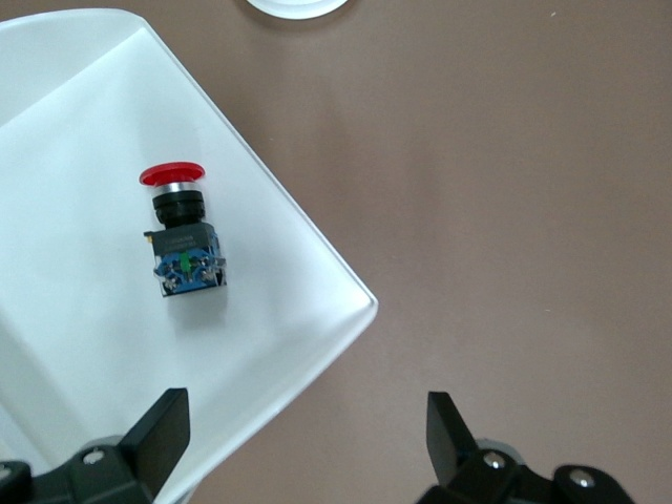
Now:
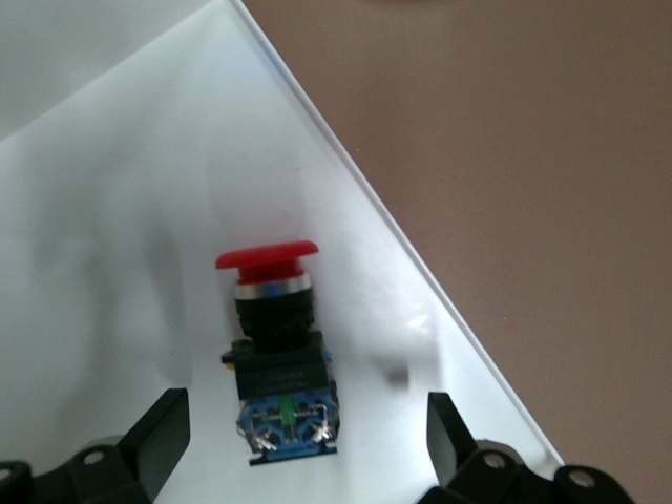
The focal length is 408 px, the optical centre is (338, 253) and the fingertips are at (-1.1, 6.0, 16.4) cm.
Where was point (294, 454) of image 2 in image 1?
[190, 288]
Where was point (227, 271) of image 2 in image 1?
[146, 182]
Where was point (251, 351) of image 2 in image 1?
[161, 234]
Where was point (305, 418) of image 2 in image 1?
[196, 267]
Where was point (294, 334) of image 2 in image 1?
[188, 216]
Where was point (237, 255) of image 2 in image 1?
[150, 171]
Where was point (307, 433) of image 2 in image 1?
[198, 275]
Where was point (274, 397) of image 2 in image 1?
[176, 253]
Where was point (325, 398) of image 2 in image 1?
[207, 252]
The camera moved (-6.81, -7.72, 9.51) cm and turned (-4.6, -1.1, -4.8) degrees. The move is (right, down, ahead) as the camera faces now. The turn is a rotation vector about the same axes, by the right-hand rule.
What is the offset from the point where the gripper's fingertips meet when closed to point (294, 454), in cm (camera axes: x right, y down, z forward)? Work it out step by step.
In image 1: (190, 288)
Lens distortion: small
Corrected for the turn = (190, 288) rotated by (4.6, 1.1, 4.8) degrees = (198, 243)
Shift in y = 243 − 454 = -211 px
Pixels from centre = 243 − 253 = -10 px
Depth = (focal length × move down − pixels from centre × move ahead) ÷ shift = (408 × (-7.72) − (-10) × 9.51) ÷ (-211) = (-3149.76 − (-95.1)) ÷ (-211) = -3054.66 ÷ (-211) = 14.5 cm
Right of the camera = (x − centre x) × depth ÷ focal length = (294 − 338) × 14.5 ÷ 408 = -1.6 cm
Down from the camera = (y − centre y) × depth ÷ focal length = (454 − 253) × 14.5 ÷ 408 = 7.1 cm
Offset = (right, down, depth) − fingertips = (-1.6, 7.1, 14.5) − (-1.1, 6.0, 16.4) = (-0.5, 1.1, -1.9) cm
Between the fingers? yes
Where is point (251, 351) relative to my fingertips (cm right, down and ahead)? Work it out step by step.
In image 1: (161, 234)
Lens distortion: small
Corrected for the turn = (161, 234) rotated by (4.6, 1.1, 4.8) degrees = (172, 187)
Shift in y = 187 − 351 = -164 px
Pixels from centre = 187 − 253 = -66 px
Depth = (focal length × move down − pixels from centre × move ahead) ÷ shift = (408 × (-7.72) − (-66) × 9.51) ÷ (-164) = (-3149.76 − (-627.66)) ÷ (-164) = -2522.1 ÷ (-164) = 15.4 cm
Right of the camera = (x − centre x) × depth ÷ focal length = (251 − 338) × 15.4 ÷ 408 = -3.3 cm
Down from the camera = (y − centre y) × depth ÷ focal length = (351 − 253) × 15.4 ÷ 408 = 3.7 cm
Offset = (right, down, depth) − fingertips = (-3.3, 3.7, 15.4) − (-1.1, 6.0, 16.4) = (-2.2, -2.3, -1.0) cm
Between the fingers? no
